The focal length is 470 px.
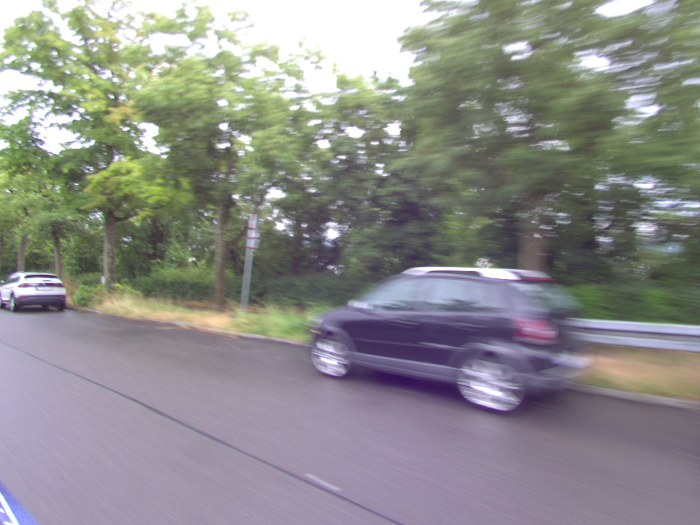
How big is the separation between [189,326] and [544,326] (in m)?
10.3

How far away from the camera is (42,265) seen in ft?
133

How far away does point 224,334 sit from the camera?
37.6 feet

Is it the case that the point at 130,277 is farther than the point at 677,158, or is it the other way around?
the point at 130,277

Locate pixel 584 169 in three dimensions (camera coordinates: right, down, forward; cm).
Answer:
(386, -148, 751)

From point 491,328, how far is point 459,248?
31.4ft

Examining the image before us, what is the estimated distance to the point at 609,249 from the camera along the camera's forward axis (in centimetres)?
1240

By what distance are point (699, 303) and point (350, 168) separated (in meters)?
8.28

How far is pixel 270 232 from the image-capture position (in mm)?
16900

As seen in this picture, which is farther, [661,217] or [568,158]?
[661,217]

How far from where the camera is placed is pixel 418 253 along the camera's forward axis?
1342 cm

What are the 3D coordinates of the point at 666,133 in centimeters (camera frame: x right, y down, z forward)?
(470, -186, 676)

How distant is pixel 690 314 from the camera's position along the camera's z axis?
28.0 ft

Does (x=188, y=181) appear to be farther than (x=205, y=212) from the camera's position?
No

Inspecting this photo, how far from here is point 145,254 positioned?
25.7 m

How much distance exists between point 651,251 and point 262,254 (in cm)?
1462

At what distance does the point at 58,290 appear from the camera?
18.9m

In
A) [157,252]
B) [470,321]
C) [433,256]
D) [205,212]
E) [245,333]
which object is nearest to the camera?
[470,321]

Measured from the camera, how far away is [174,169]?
1325 centimetres

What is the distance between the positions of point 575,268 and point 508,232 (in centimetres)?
320

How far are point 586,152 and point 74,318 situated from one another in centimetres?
1660

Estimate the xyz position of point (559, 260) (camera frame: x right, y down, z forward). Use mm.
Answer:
(5200, -37, 11415)

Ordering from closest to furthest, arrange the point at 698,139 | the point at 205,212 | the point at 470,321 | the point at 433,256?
the point at 470,321 → the point at 698,139 → the point at 433,256 → the point at 205,212
